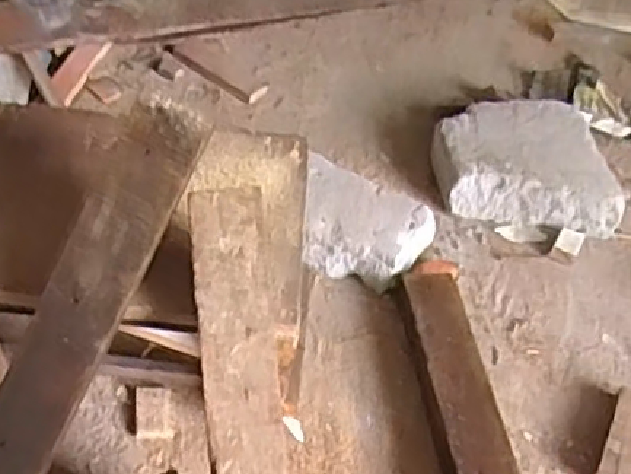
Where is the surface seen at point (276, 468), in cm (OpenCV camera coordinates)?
(-3.0, 17.4, 60.4)

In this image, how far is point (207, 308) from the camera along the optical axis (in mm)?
614

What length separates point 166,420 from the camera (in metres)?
0.811

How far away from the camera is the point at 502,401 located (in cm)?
87.9

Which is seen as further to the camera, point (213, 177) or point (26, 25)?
point (26, 25)

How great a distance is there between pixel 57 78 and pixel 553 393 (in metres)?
0.747

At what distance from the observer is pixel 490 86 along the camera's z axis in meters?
1.184

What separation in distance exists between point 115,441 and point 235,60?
59.5 cm

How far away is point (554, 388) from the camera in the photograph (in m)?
0.895

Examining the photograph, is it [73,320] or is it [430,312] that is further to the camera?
[430,312]

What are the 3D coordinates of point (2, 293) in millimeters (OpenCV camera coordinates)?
(-255, 46, 647)

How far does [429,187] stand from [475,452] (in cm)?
38.9

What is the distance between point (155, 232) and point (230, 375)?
4.80 inches

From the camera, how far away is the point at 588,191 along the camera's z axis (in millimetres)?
1009

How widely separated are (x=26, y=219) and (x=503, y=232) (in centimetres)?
59.2

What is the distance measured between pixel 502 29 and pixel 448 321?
0.598 meters

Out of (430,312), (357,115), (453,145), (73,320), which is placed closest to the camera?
(73,320)

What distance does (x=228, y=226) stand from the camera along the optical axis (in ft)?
2.040

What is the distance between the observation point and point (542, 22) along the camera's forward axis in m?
1.317

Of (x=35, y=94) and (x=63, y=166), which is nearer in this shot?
(x=63, y=166)

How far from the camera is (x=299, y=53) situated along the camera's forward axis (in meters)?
1.206

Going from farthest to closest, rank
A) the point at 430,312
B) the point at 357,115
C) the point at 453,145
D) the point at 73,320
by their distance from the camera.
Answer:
the point at 357,115 → the point at 453,145 → the point at 430,312 → the point at 73,320

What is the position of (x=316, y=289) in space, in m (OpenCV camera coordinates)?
(0.001, 0.061, 0.935)
